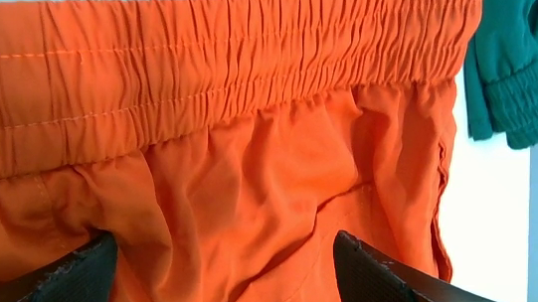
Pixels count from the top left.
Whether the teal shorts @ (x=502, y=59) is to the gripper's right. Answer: yep
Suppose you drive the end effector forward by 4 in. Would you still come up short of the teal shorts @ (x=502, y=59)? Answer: yep
